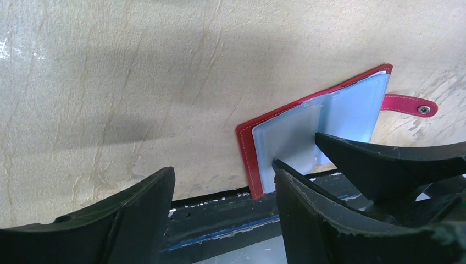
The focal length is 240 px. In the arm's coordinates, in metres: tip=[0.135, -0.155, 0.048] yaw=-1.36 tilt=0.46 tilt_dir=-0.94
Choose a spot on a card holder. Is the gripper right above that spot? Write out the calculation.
Card holder: at (340, 109)
Where the gripper would land: (202, 134)
Gap right in the image ≈ 0.131 m
Gap up in the image ≈ -0.005 m, after correcting for the viewing angle (in raw pixels, the point is above the landing spot)
Image right, in the arm's axes = (cos(yaw), sin(yaw)) = (cos(-1.36), sin(-1.36)) = (0.209, -0.978)
Image up, in the arm's axes = (-sin(yaw), cos(yaw)) = (0.978, 0.209)
Move = gap right * image right + gap up * image up = 0.131 * (0.209, -0.978) + (-0.005) * (0.978, 0.209) = (0.022, -0.129) m
New position = tip + move = (0.135, -0.155) + (0.022, -0.129) = (0.157, -0.284) m
Length of the move = sqrt(0.022^2 + (-0.129)^2) = 0.131 m
Lined up (within 0.02 m)? 0.131 >= 0.02, so no
